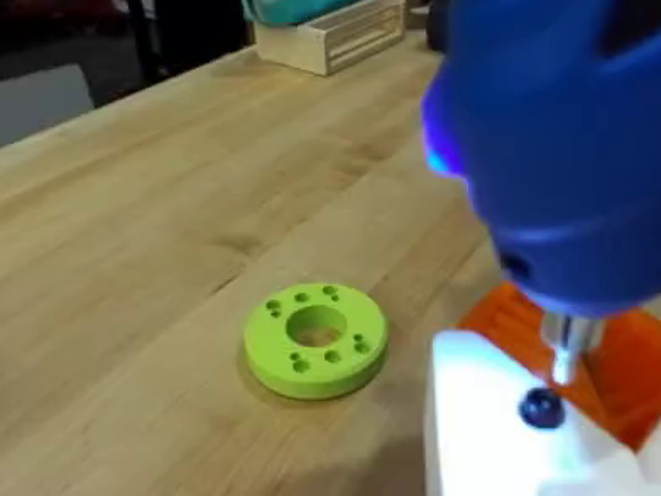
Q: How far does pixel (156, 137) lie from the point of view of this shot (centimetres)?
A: 64.8
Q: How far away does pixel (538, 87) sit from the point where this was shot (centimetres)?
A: 9.9
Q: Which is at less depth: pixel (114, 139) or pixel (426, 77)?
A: pixel (114, 139)
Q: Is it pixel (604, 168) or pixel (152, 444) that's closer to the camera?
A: pixel (604, 168)
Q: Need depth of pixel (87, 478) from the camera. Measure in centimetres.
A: 33.1
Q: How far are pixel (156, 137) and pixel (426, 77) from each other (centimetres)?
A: 33.8
